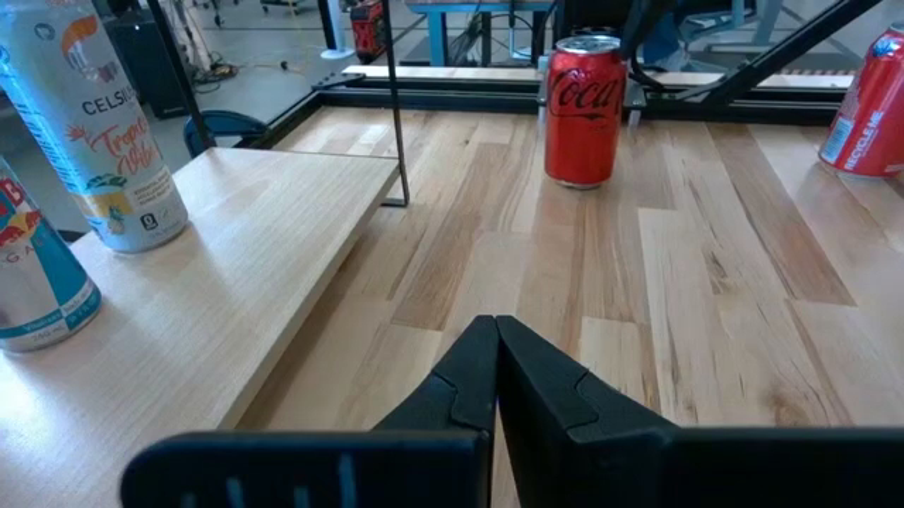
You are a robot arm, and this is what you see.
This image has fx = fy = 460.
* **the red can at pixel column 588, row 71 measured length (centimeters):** 13
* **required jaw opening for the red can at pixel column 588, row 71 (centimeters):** 6
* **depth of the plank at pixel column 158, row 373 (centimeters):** 23
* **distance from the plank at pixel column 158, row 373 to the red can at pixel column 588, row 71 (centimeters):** 35
